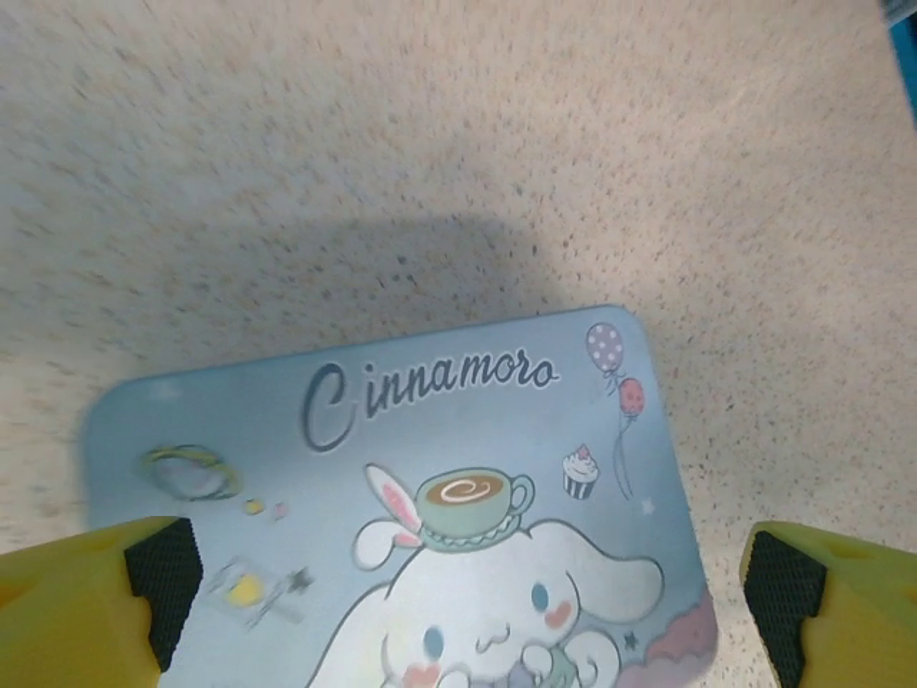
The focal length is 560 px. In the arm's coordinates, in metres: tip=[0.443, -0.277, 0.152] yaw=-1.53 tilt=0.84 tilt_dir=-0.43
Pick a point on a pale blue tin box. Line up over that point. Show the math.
Pale blue tin box: pixel (444, 509)
Spot straight below the gripper: (362, 526)
Offset right in the picture ≈ 0.023 m
Offset up in the picture ≈ 0.004 m
Picture right, in the arm's axes = (cos(yaw), sin(yaw)) = (cos(-1.53), sin(-1.53)) = (0.041, -0.999)
Picture up, in the arm's axes = (-sin(yaw), cos(yaw)) = (0.999, 0.041)
Move = offset right * picture right + offset up * picture up = 0.023 * (0.041, -0.999) + 0.004 * (0.999, 0.041) = (0.005, -0.023) m
Goal = tip + move = (0.443, -0.277) + (0.005, -0.023) = (0.448, -0.300) m
Distance to move = sqrt(0.005^2 + (-0.023)^2) = 0.024 m
Lined up before the move (within 0.02 m)? 0.024 >= 0.02, so no
